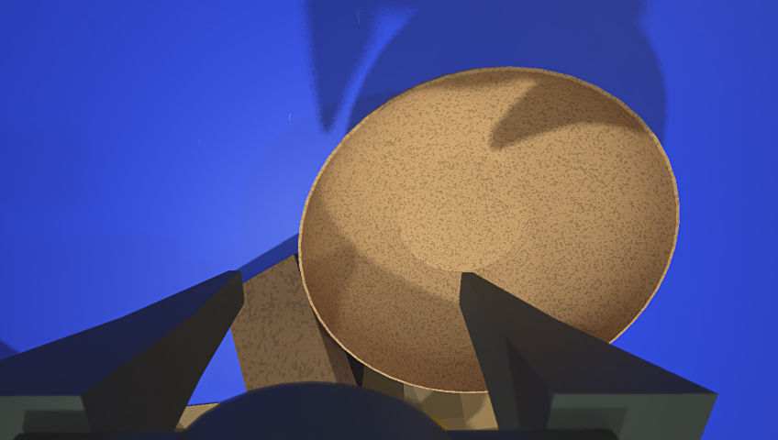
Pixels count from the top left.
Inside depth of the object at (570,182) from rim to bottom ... 0.053 m
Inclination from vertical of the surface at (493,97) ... 47°
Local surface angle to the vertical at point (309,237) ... 10°
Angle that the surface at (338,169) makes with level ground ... 59°
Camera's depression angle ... 64°
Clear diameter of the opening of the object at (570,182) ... 0.166 m
